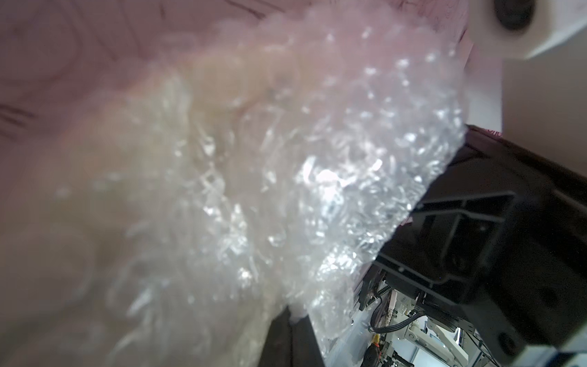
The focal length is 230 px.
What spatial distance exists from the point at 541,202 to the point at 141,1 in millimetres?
137

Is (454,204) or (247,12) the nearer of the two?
(247,12)

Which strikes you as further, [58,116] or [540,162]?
[540,162]

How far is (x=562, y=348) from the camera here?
8.1 cm

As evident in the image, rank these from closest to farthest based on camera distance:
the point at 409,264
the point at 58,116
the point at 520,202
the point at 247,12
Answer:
the point at 58,116, the point at 247,12, the point at 520,202, the point at 409,264

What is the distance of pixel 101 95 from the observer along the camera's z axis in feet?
0.16

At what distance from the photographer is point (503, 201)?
0.288 feet

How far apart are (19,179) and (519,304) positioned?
0.16m

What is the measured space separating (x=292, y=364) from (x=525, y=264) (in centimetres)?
9.7

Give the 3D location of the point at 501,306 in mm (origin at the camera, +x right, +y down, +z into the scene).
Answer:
(87, 48, 96)

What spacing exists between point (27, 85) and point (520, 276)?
0.15 metres

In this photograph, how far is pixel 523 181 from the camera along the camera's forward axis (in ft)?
0.28

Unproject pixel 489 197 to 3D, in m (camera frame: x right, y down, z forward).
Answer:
(0.076, 0.005, 0.089)

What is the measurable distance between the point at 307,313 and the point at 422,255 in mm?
72

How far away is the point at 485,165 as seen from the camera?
0.10 metres

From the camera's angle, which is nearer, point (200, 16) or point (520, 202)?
point (200, 16)

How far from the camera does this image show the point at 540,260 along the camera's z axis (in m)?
0.09

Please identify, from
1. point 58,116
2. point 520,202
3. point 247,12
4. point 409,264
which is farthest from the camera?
point 409,264

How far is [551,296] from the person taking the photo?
0.08 m

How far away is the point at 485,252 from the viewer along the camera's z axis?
0.317ft

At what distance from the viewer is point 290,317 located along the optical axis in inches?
3.20

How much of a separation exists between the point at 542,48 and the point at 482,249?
0.232 ft

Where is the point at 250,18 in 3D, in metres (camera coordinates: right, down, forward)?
(-0.012, -0.043, 0.065)
